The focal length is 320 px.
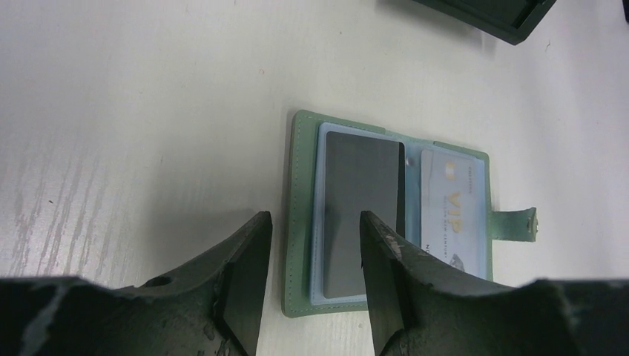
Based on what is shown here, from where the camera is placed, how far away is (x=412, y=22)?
8.70 inches

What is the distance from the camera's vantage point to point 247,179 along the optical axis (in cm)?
15.5

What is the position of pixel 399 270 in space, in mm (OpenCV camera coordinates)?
(20, 23, 82)

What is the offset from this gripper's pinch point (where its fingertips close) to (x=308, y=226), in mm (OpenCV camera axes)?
(-4, 5, 11)

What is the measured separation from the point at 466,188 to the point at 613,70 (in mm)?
317

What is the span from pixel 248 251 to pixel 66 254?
76 mm

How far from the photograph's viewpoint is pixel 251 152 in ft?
0.517

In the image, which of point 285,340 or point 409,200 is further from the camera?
point 409,200

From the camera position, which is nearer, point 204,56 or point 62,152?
point 62,152

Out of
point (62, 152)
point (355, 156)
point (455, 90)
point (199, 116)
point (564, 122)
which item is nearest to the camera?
point (62, 152)

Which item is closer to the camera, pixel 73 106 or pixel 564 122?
pixel 73 106

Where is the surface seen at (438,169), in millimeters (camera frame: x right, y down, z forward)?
(74, -6, 201)

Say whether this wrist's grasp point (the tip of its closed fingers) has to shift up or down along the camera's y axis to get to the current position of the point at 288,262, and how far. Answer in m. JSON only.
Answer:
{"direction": "down", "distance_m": 0.022}

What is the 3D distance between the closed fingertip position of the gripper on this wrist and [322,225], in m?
0.014

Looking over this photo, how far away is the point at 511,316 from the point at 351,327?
148 millimetres

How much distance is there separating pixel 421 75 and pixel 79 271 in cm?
21.8

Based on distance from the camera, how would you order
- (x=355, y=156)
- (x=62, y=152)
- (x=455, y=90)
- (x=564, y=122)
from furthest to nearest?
(x=564, y=122)
(x=455, y=90)
(x=355, y=156)
(x=62, y=152)

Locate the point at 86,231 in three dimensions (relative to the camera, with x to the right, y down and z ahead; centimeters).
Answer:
(-9.1, 2.0, 12.3)

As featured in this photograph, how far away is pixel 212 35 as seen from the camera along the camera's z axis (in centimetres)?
15.5

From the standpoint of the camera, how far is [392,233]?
0.369 feet

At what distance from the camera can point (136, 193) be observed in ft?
0.435

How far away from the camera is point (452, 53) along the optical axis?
238 mm

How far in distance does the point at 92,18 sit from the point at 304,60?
97mm

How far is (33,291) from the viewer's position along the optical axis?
0.032 metres

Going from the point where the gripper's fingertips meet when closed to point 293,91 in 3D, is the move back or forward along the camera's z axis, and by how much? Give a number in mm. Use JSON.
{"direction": "forward", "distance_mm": 23}

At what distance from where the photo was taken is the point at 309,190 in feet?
0.533

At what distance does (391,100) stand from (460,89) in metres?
0.070
